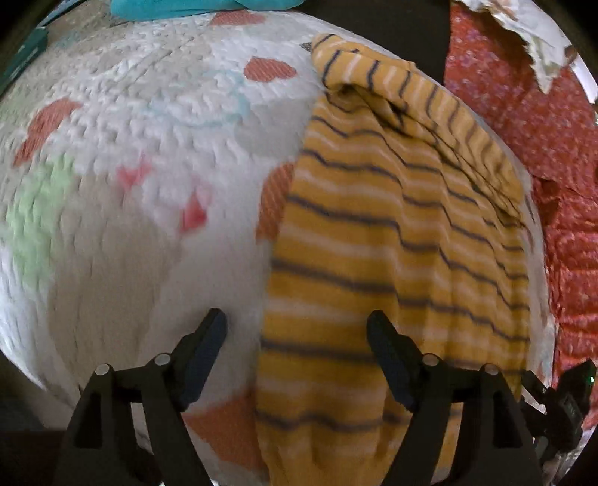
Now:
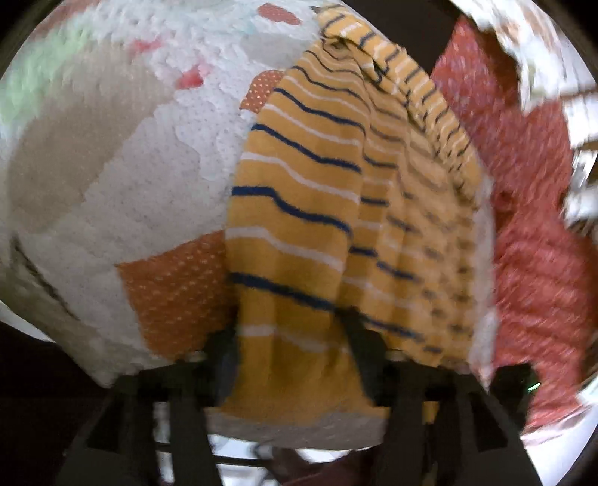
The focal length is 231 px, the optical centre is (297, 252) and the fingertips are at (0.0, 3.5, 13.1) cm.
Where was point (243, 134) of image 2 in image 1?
[264, 281]
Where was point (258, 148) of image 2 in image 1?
[284, 296]
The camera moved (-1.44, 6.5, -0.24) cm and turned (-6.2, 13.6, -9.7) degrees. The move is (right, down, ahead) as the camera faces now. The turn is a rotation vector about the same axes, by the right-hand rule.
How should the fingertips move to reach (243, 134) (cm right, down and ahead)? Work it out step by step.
Match in image 1: (264, 281)
Lens distortion: too large to triangulate
Estimated depth ~ 12.2 cm
Right of the camera ~ -3.2 cm
Down from the camera ~ -7.0 cm
Offset = (right, down, depth) - fingertips = (-3.2, -7.0, 12.2) - (0.0, 3.5, 13.1) = (-3.2, -10.5, -0.9) cm
Between the fingers? no
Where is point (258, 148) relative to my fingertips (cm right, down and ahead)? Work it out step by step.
Match in image 1: (284, 296)
Lens distortion: too large to triangulate
Estimated depth ~ 12.2 cm
Right of the camera ~ -2.2 cm
Down from the camera ~ -5.9 cm
Offset = (right, down, depth) - fingertips = (-2.2, -5.9, 12.2) - (0.0, 3.5, 13.1) = (-2.2, -9.4, -0.9) cm
Between the fingers? no
